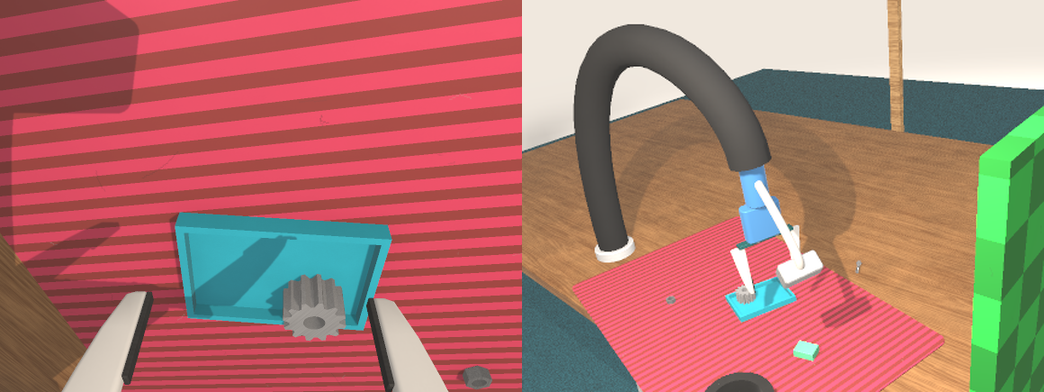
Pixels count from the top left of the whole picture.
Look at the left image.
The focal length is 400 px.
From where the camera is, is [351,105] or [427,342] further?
[427,342]

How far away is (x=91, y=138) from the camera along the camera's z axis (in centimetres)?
19.1

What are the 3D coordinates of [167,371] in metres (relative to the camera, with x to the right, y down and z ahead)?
(-0.076, 0.142, 0.324)

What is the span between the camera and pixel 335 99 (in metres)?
0.17

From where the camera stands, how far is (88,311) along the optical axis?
0.28 meters

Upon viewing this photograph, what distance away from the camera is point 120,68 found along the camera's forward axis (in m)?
0.17

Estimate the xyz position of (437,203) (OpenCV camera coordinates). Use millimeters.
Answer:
(90, 4, 203)

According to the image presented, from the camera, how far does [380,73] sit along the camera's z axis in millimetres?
163

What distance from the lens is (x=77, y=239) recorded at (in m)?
0.23

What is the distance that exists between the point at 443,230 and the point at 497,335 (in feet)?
0.36

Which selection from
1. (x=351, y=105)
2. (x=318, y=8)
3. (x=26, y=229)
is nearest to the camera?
(x=318, y=8)

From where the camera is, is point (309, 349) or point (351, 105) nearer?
point (351, 105)

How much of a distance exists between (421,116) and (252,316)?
0.16 metres

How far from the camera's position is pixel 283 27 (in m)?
0.15

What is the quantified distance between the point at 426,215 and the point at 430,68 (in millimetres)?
79

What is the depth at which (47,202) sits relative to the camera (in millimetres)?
219

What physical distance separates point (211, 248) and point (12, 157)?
0.371ft
